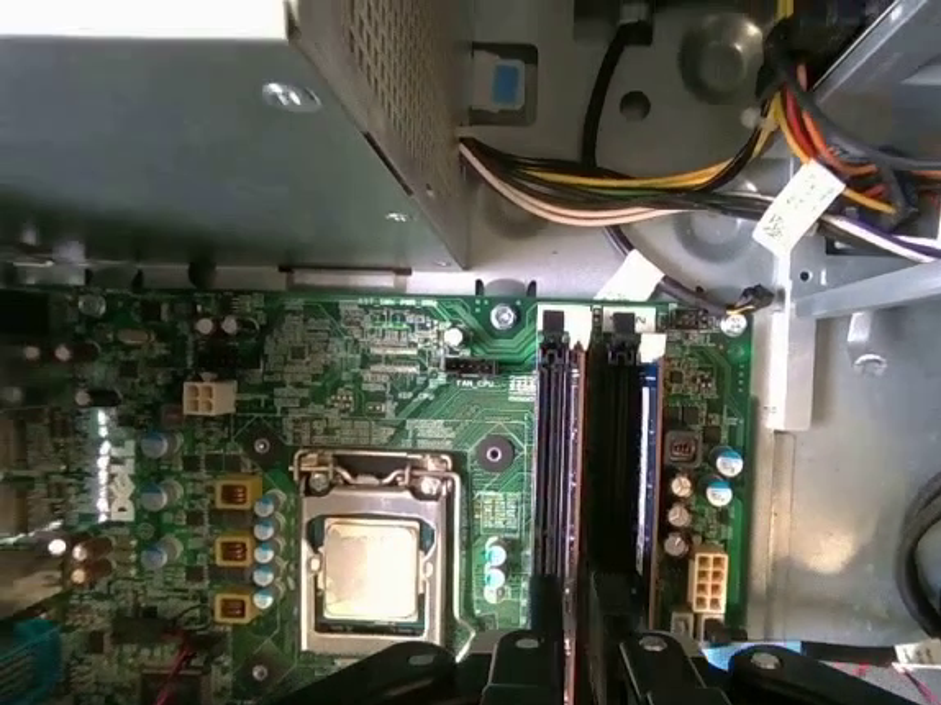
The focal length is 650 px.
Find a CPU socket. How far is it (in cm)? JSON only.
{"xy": [381, 509], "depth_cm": 20.4}
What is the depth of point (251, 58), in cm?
6.7
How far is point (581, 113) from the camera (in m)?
0.211
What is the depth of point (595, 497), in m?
0.189
